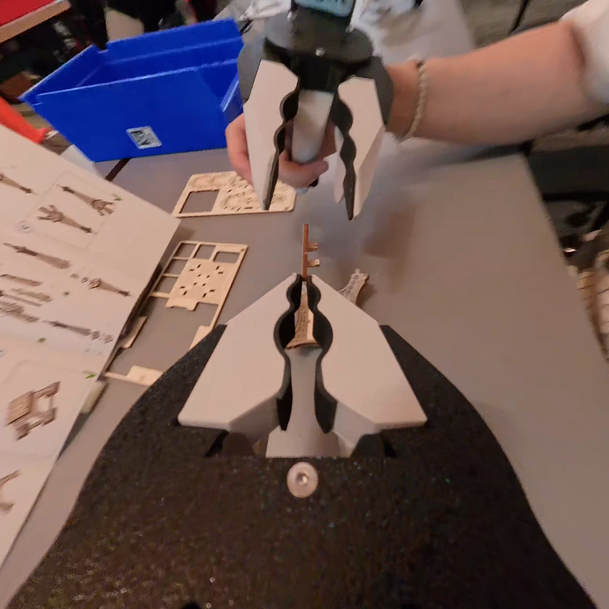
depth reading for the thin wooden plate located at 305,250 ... 0.155 meters
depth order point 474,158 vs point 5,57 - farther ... Point 5,57
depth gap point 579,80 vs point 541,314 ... 0.034 meters
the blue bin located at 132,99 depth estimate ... 0.358 meters
